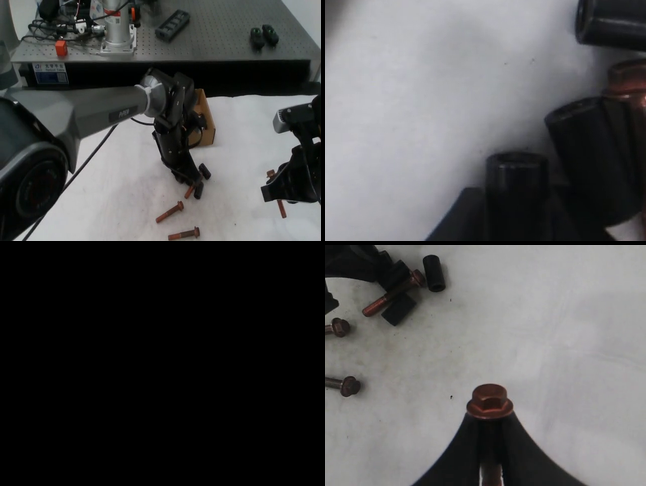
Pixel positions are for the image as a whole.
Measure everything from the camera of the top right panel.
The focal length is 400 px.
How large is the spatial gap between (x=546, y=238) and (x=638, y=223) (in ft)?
0.117

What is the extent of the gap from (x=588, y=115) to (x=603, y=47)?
0.030 meters

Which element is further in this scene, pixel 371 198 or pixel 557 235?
pixel 371 198

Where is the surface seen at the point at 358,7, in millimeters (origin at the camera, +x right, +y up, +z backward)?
(-36, 33, -118)

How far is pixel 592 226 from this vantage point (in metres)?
0.090

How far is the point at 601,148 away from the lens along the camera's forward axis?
0.102m

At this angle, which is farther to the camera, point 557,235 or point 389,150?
point 389,150

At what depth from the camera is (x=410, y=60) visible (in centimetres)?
12.0

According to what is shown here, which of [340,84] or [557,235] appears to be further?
[340,84]

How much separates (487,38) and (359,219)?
2.62 inches

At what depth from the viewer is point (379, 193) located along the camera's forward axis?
0.125 m

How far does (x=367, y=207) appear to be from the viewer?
0.413ft

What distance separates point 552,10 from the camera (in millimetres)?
119

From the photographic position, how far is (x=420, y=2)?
0.118 meters

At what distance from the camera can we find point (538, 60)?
4.75 inches

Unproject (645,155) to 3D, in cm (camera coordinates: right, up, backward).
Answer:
(4.4, -1.0, -10.9)

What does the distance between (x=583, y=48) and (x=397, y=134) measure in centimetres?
6.2

